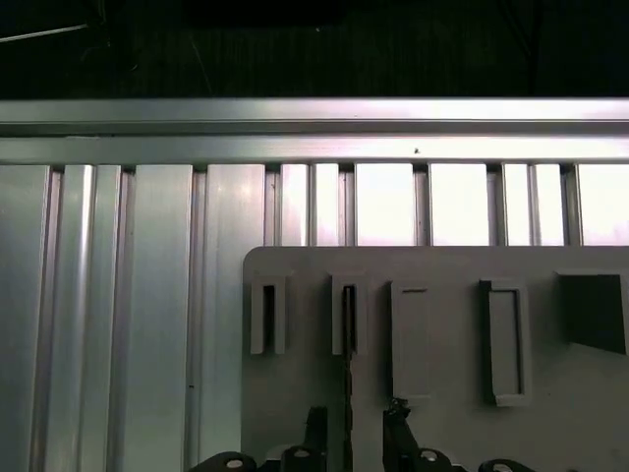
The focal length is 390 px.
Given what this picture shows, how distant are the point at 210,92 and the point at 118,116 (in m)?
0.885

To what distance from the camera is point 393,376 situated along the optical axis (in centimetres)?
18.3

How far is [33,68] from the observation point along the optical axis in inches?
39.69

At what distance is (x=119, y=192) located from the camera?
7.96 inches

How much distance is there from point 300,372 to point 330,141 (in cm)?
12.0

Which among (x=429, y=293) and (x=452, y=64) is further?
(x=452, y=64)

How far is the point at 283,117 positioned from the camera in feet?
0.669

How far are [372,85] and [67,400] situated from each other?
3.255 ft

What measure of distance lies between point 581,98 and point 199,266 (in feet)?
0.736

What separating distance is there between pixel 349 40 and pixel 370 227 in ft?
3.190

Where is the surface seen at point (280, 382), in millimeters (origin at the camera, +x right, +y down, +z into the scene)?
(-17, 70, 193)

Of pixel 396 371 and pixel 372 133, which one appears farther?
pixel 372 133

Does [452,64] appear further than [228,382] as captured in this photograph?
Yes

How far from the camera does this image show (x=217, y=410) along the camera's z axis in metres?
0.196

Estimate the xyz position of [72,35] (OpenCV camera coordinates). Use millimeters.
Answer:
(-638, -537, 1013)

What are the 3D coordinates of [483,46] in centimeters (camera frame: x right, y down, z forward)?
(44.8, -51.4, 102.4)

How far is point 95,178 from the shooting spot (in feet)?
0.665

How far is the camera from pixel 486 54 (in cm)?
102.3

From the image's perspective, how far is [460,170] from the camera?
20.6 centimetres

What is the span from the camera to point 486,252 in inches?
7.76

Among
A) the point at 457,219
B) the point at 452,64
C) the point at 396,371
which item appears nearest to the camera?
the point at 396,371

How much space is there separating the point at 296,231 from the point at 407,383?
0.301ft

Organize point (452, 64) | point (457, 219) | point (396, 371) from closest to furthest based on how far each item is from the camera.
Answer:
point (396, 371) → point (457, 219) → point (452, 64)
